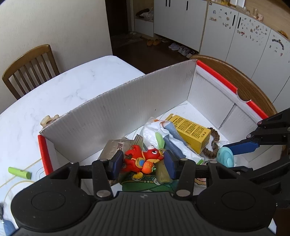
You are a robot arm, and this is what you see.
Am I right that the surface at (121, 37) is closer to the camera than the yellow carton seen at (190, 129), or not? no
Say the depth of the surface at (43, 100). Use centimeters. ~32.3 centimeters
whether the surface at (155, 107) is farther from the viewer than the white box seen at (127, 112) yes
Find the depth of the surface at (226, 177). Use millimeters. ~75 millimeters
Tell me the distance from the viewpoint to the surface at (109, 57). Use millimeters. ~438 millimeters
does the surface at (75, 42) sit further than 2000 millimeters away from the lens no
